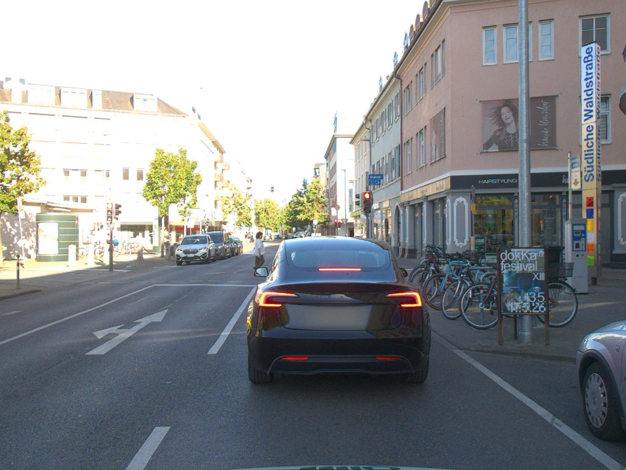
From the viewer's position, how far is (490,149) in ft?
87.7

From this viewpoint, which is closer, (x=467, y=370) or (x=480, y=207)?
(x=467, y=370)

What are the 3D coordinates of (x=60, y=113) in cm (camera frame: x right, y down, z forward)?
(-3120, -1428, 7802)

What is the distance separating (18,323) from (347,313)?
8.05 m

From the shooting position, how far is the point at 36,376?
6881 mm

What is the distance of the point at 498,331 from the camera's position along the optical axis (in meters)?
9.77

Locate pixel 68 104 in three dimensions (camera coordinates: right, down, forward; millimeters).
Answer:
(-30763, -15679, 79663)

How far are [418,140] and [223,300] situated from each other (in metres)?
22.5

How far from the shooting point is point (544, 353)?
7.89 metres

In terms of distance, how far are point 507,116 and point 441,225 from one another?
5976mm

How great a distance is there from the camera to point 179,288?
1770 cm

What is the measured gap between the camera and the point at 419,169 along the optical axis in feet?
113

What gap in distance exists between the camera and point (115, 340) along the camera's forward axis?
9.03 metres

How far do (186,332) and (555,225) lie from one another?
67.6 feet

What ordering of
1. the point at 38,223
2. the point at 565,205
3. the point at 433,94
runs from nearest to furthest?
the point at 565,205 → the point at 433,94 → the point at 38,223

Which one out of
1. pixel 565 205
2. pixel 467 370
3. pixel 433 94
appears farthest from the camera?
pixel 433 94

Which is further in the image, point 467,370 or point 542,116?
point 542,116

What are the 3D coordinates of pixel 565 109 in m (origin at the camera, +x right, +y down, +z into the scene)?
(10.39, -4.93, 25.88)

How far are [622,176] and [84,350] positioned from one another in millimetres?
23046

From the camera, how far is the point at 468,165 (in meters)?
27.2

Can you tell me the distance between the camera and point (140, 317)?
11558 millimetres

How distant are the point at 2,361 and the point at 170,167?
38.1 meters

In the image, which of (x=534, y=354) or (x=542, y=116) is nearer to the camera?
(x=534, y=354)
